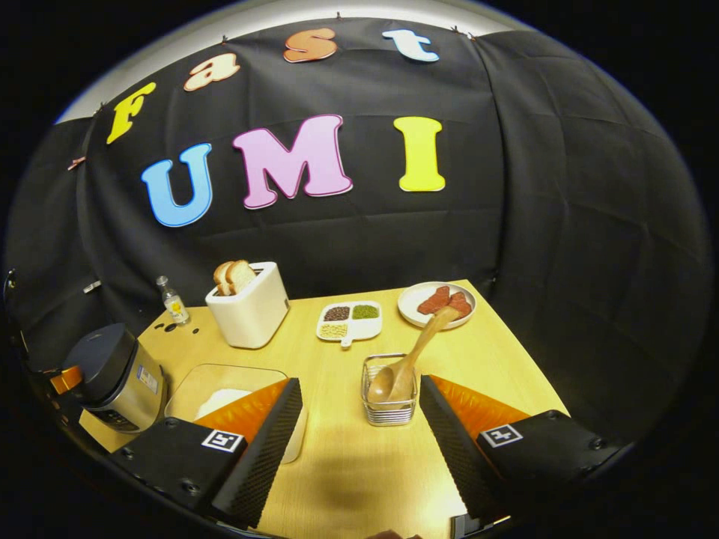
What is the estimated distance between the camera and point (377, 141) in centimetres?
66.5

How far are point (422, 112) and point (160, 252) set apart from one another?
1124 mm

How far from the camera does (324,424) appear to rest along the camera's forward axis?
1.001 ft

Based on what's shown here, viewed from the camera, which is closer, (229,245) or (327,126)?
(327,126)

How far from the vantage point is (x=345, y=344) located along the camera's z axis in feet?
1.60

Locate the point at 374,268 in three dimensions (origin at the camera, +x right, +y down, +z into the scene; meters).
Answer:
(0.051, -0.004, 0.830)

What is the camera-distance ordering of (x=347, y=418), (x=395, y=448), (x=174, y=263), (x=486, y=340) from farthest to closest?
(x=174, y=263) → (x=486, y=340) → (x=347, y=418) → (x=395, y=448)

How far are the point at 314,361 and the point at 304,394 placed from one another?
0.321 ft

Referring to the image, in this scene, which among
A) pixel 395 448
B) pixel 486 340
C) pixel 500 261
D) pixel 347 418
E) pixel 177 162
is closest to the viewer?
pixel 395 448

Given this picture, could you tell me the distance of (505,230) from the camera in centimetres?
83.1

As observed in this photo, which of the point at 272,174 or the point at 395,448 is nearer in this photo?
the point at 395,448

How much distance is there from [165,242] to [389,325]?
861 mm

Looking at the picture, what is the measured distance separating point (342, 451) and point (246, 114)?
996mm

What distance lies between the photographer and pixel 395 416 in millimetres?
276

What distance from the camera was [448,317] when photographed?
0.28 metres

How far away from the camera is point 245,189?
2.203 ft

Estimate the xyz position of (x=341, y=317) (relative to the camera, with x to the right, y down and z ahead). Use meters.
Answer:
(-0.044, 0.135, 0.591)

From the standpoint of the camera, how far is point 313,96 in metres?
0.58

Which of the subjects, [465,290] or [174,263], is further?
[174,263]

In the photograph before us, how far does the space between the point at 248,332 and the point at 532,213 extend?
1002 millimetres

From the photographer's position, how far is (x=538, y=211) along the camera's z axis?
673 millimetres

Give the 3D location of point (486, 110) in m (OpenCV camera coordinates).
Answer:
(0.499, -0.713, 0.638)

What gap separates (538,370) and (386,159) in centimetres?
76.3
